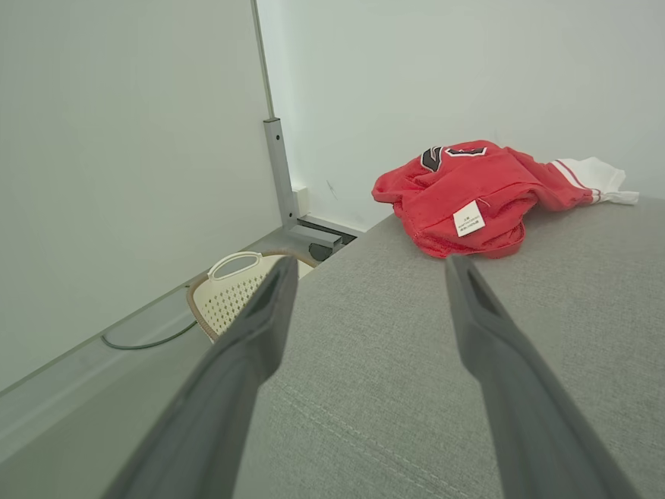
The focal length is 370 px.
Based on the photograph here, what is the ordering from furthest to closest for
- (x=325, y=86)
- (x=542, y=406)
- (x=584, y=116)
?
(x=325, y=86) → (x=584, y=116) → (x=542, y=406)

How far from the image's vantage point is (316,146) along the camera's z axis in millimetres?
1027

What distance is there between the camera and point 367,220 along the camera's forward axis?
1.008 metres

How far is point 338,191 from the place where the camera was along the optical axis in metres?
1.039

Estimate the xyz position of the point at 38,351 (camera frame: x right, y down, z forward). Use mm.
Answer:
(-508, 177, 657)

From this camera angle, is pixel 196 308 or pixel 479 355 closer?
pixel 479 355

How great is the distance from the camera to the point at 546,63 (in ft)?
1.981

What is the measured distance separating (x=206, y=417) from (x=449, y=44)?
0.810 meters

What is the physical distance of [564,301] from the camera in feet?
0.918

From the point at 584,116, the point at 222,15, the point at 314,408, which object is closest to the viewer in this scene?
the point at 314,408

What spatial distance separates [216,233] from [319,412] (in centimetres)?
72.3

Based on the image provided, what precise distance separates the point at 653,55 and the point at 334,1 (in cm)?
63.8

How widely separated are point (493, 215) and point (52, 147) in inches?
26.87

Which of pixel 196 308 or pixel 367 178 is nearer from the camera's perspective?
pixel 196 308

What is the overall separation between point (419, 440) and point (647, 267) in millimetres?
259

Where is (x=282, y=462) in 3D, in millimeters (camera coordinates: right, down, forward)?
(-31, 132, 225)

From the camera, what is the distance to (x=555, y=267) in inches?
12.47

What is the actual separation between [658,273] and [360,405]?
27.9cm

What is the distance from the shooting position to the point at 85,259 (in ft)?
2.266

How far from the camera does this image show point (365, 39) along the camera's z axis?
2.662ft

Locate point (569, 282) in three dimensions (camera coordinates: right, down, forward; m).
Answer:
(0.207, 0.028, 0.298)

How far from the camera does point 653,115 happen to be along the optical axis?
53.1 centimetres

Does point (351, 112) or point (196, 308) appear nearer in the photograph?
point (196, 308)
